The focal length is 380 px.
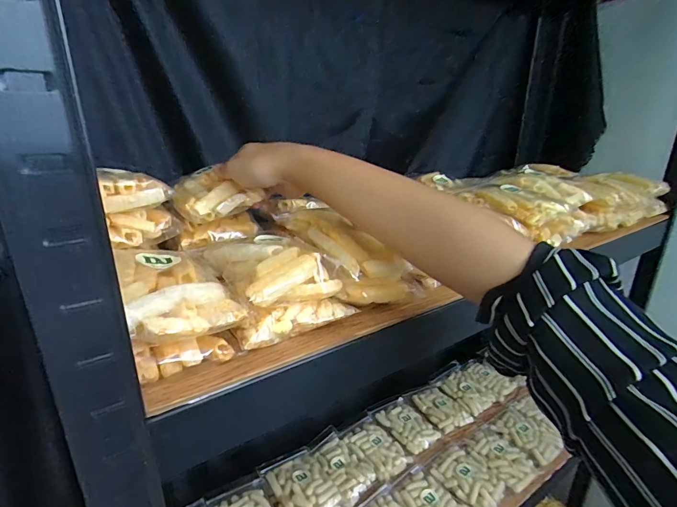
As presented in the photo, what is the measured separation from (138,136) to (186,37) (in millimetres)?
132

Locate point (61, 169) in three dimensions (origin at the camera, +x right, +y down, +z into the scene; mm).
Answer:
(-112, -34, 153)

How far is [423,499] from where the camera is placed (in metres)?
0.621

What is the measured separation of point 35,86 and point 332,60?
0.485 metres

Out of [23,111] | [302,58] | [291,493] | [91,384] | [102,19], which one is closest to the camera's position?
[23,111]

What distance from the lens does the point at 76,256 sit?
16.6 cm

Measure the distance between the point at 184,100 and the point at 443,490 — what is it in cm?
72.2

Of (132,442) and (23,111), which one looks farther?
(132,442)

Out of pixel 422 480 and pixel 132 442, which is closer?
pixel 132 442

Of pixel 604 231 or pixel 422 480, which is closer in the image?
pixel 604 231

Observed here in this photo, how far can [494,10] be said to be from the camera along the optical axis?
0.711 metres

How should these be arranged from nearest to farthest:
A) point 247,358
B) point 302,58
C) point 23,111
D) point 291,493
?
point 23,111, point 247,358, point 302,58, point 291,493

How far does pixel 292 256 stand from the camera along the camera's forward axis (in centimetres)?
27.4

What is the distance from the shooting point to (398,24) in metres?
0.575

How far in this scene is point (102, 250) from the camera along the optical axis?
0.559ft

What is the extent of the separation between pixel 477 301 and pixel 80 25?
1.525 ft

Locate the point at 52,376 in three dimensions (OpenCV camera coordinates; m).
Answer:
(-0.131, 0.057, 0.173)

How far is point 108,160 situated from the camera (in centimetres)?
43.8

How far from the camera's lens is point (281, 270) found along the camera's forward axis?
259 mm

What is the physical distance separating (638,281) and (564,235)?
41.0cm

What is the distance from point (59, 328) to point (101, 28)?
0.380m

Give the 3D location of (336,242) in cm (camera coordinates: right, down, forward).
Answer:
(-0.1, -1.0, 32.2)

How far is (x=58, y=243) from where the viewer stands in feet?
0.529
